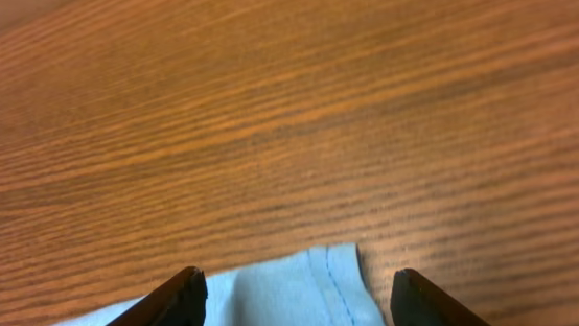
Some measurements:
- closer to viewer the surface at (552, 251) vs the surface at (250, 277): the surface at (552, 251)
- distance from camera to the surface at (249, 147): 5.6 inches
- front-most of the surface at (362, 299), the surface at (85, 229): the surface at (362, 299)
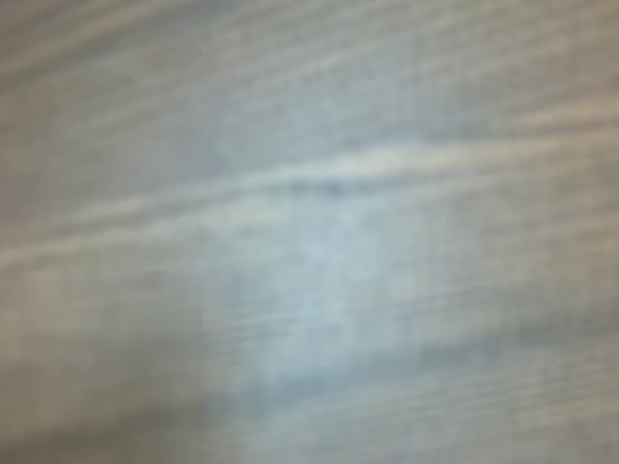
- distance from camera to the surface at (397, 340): 13.4 inches
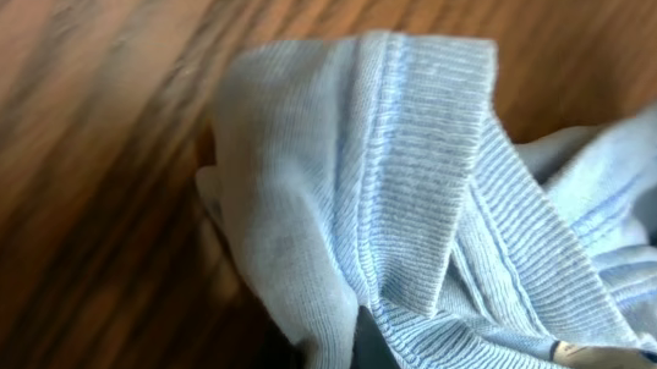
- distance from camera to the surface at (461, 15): 4.6 inches
